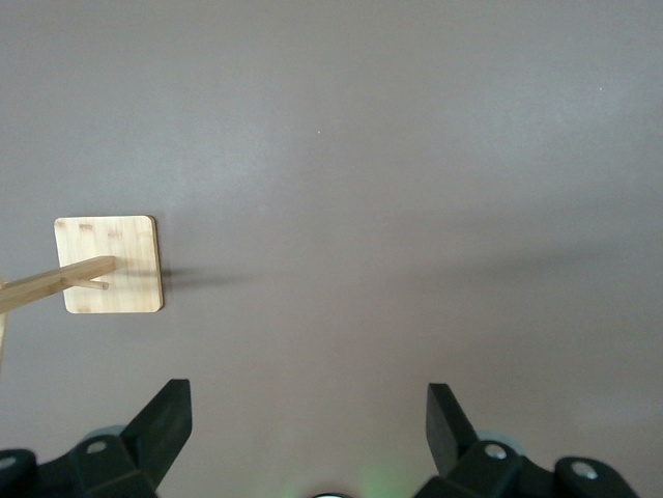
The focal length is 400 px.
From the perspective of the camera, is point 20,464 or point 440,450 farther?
point 440,450

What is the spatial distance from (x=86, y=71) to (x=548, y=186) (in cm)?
73.6

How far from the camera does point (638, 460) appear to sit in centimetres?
69.9

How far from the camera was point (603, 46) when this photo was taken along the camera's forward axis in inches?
23.31

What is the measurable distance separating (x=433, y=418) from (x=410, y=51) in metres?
0.58

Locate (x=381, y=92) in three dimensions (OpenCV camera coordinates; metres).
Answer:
(0.071, -0.243, 0.607)

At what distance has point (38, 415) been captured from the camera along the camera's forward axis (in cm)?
70.3

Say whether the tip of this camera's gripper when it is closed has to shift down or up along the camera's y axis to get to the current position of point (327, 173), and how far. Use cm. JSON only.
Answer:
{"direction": "up", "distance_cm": 18.7}

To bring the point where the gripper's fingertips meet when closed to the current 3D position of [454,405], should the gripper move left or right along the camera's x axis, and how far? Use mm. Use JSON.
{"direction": "right", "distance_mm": 49}

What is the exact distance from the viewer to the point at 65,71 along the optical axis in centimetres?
60.9

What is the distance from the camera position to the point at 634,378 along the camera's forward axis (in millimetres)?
675

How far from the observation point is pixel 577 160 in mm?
619

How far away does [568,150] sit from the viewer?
2.025 feet

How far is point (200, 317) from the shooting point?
0.67 metres

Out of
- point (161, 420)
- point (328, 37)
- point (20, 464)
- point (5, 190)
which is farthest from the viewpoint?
point (5, 190)

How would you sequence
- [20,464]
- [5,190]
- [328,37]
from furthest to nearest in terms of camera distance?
[5,190] → [328,37] → [20,464]

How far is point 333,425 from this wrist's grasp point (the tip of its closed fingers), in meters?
0.58

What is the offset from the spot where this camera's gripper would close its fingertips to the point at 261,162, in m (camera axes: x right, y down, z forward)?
(-0.104, -0.204, 0.463)

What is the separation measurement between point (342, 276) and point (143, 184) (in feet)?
1.15

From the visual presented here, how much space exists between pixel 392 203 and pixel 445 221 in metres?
0.09

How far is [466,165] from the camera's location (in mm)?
623

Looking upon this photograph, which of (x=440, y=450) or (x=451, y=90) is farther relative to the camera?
(x=451, y=90)

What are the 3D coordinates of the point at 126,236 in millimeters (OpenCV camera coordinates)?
(-335, -28, 643)

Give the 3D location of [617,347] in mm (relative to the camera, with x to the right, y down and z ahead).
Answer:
(475, 157, 667)

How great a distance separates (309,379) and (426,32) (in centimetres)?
57.8

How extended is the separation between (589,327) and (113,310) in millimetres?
793
